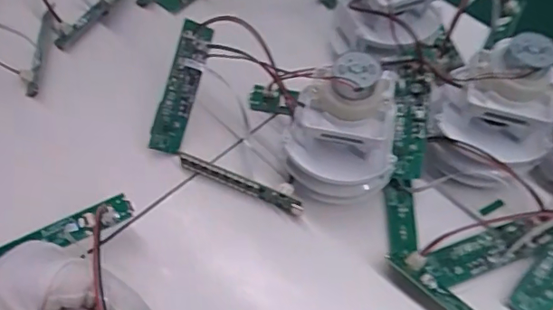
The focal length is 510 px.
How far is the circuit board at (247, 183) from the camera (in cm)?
31.3
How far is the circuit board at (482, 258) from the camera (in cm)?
29.0
